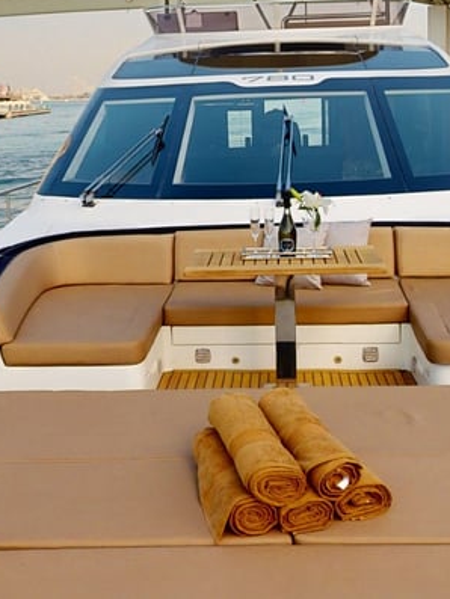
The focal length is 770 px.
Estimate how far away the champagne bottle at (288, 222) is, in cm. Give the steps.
Endpoints: (287, 191), (287, 254)
True span ≈ 29.7 cm
Span in pixels = 254 - 191 = 63 px
Distance from the camera = focal length × true span / span in pixels = 770 × 29.7 / 63 = 363.0 cm
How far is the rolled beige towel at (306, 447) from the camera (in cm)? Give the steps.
Endpoints: (263, 393), (348, 490)
True span ≈ 34.5 cm
Span in pixels = √((348 - 263)² + (490 - 393)²) = 129 px
Distance from the camera = focal length × true span / span in pixels = 770 × 34.5 / 129 = 205.9 cm
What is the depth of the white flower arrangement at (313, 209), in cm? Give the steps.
Endpoints: (311, 190), (312, 229)
True span ≈ 19.3 cm
Span in pixels = √((312 - 311)² + (229 - 190)²) = 39 px
Distance from the camera = focal length × true span / span in pixels = 770 × 19.3 / 39 = 381.1 cm
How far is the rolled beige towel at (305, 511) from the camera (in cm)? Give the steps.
Endpoints: (277, 512), (334, 511)
True span ≈ 14.3 cm
Span in pixels = √((334 - 277)² + (512 - 511)²) = 57 px
Distance from the camera = focal length × true span / span in pixels = 770 × 14.3 / 57 = 193.2 cm
